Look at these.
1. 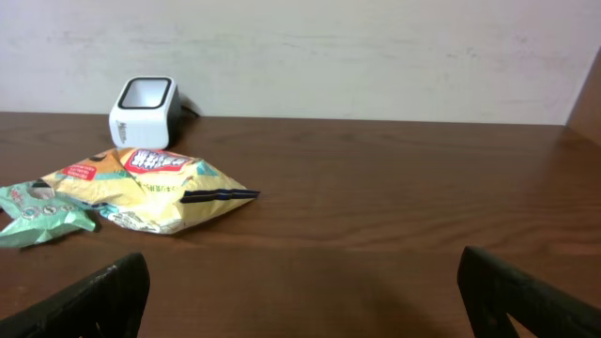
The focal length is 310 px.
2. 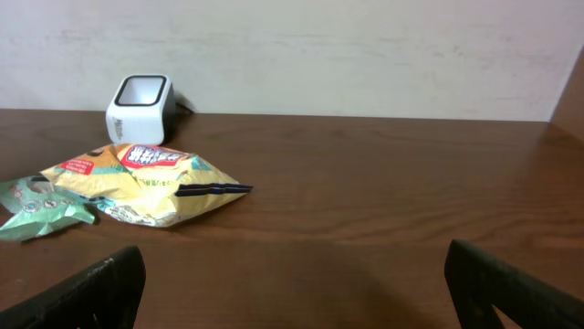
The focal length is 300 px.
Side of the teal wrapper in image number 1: left.
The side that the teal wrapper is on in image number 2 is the left.
